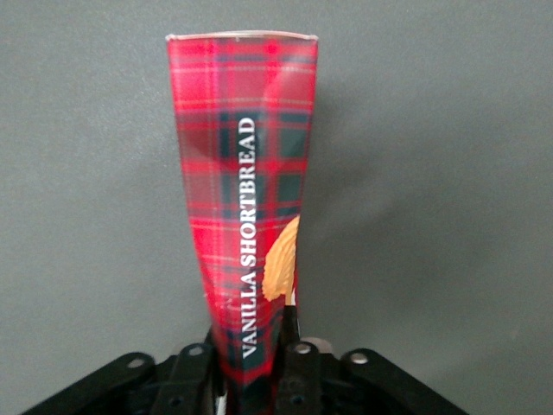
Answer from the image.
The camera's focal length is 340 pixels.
| the box at (246, 217) depth estimate | 94 millimeters |
| point (235, 77) depth estimate | 83 millimeters |
| camera range gap point (383, 184) over point (211, 198) | 106 millimeters |
| depth to point (305, 362) | 107 millimeters |
| depth of point (518, 267) | 218 millimeters |
| point (283, 132) z-depth | 89 millimeters |
| point (155, 101) z distance from camera | 183 millimeters |
| 3D dist point (211, 198) to the box at (246, 217) | 11 millimeters |
